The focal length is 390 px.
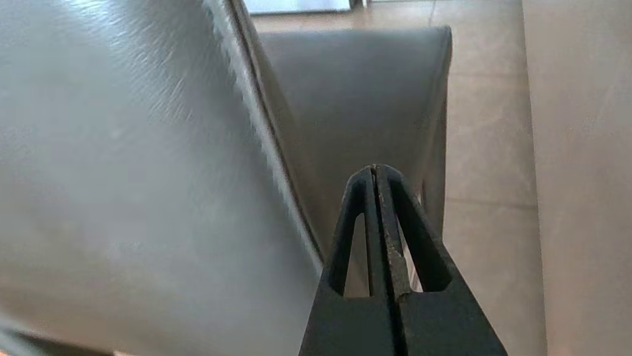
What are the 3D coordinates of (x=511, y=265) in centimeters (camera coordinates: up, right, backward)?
(-19.3, 43.2, -82.7)

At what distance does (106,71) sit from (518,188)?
3.416ft

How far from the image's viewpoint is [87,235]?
141 millimetres

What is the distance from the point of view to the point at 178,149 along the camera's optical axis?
105 millimetres

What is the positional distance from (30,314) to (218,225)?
0.168 meters

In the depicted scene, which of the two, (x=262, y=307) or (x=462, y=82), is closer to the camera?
(x=262, y=307)

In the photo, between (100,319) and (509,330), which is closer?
(100,319)

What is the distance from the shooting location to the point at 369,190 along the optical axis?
110mm

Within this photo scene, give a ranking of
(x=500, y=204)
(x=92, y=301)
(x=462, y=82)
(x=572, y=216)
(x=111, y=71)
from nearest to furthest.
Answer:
1. (x=111, y=71)
2. (x=92, y=301)
3. (x=572, y=216)
4. (x=500, y=204)
5. (x=462, y=82)

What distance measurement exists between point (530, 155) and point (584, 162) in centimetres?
57.1

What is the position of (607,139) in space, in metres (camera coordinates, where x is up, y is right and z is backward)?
(0.043, 0.330, -0.420)

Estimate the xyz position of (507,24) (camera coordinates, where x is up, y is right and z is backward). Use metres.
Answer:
(0.611, 0.763, -1.522)

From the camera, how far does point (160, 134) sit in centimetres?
10.3

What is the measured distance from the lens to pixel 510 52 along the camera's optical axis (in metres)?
1.387

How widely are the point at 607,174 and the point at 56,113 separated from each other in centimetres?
49.2

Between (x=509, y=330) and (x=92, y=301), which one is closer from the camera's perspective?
(x=92, y=301)

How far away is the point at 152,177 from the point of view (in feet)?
0.362

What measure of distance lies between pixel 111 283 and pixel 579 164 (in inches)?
23.21

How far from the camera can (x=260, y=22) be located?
199.5 centimetres

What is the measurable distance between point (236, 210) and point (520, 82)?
1377 millimetres

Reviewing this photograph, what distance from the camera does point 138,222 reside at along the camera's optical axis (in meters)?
0.127

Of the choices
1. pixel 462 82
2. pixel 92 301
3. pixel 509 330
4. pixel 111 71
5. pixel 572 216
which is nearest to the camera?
pixel 111 71

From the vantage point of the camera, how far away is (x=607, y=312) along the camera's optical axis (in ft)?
1.229
